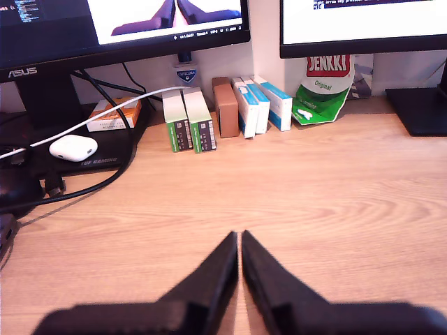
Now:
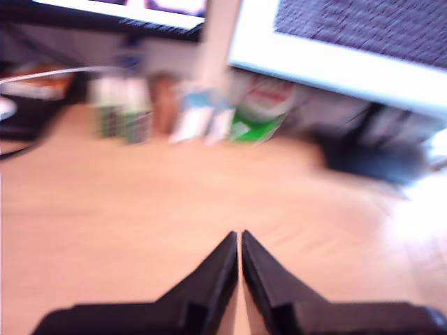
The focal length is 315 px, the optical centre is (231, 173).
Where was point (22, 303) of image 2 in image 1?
hidden
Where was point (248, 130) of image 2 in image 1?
[313, 114]
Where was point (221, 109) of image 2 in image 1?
[279, 100]
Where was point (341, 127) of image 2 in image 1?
[420, 86]
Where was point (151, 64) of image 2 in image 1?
[205, 75]
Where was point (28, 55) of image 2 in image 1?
[101, 94]
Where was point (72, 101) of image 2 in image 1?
[144, 125]
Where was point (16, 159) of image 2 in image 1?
[107, 186]
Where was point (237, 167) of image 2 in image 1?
[307, 154]
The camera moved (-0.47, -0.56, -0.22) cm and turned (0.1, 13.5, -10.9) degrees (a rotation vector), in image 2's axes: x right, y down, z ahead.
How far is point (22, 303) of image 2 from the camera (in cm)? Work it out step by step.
Same point in image 1: hidden, so can't triangulate
Depth ≈ 22.1 cm
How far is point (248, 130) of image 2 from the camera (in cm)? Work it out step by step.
Same point in image 1: (313, 114)
Lens distortion: small
Without the rotation = (313, 114) rotated by (-0.1, -13.5, 10.9) degrees = (247, 126)
Disparity in y = 126 - 130 = -4 px, too small to triangulate
Depth ≈ 53.5 cm
